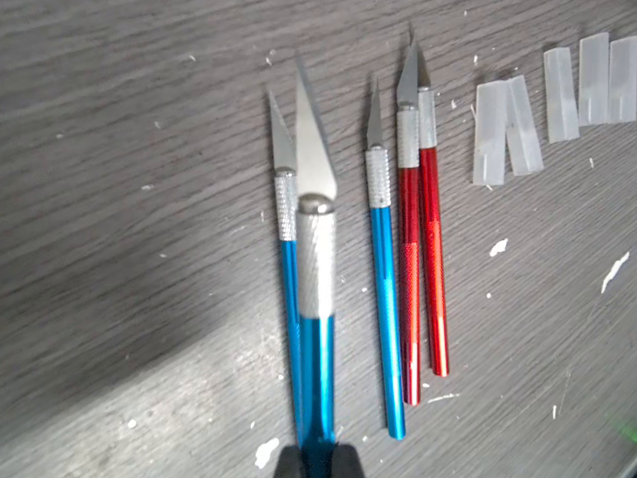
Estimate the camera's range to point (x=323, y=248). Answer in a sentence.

From where the picture was taken, point (x=323, y=248) is about 7.6 cm away.

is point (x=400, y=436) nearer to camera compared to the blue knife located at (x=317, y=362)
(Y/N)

N

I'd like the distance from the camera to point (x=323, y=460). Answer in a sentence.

Looking through the camera, point (x=323, y=460) is about 8.2 cm away.

